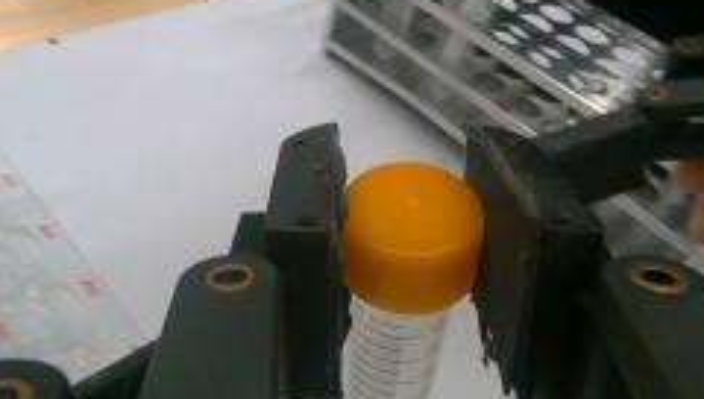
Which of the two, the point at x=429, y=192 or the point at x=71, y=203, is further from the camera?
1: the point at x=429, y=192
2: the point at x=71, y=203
2
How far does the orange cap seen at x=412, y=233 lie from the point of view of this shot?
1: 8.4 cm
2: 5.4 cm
1
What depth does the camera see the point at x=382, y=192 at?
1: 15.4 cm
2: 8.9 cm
2
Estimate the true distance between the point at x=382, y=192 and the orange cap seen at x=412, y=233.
0.8 cm
